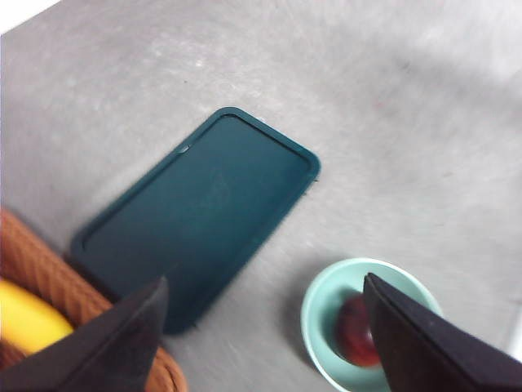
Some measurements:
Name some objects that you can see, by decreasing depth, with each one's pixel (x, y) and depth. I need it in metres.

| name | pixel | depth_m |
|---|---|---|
| dark green tray | [199, 216] | 0.416 |
| light green bowl | [327, 291] | 0.367 |
| brown wicker basket | [25, 260] | 0.341 |
| dark red fruit | [352, 333] | 0.319 |
| yellow banana | [28, 322] | 0.307 |

